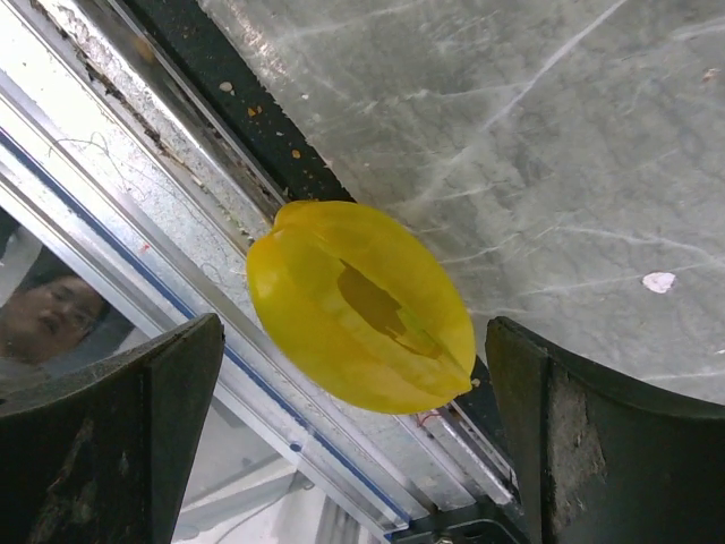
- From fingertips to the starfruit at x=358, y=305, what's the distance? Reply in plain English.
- The Euclidean distance from the gripper fingertips to the starfruit at x=358, y=305 is 0.6 in.
